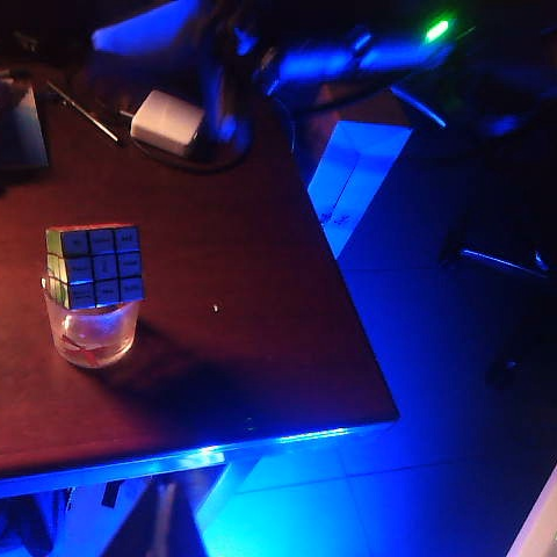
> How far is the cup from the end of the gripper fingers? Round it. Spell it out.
thirty-six centimetres
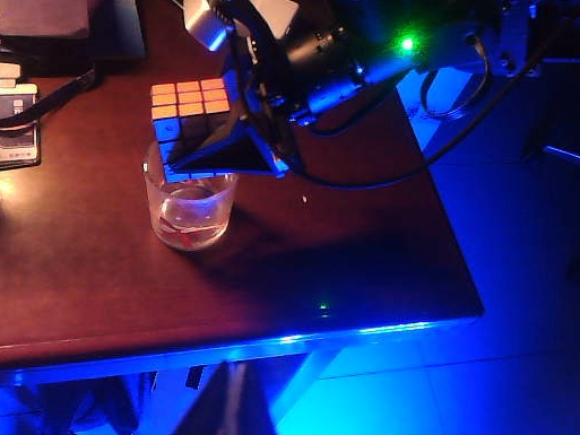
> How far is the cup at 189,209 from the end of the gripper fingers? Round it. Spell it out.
thirty-four centimetres
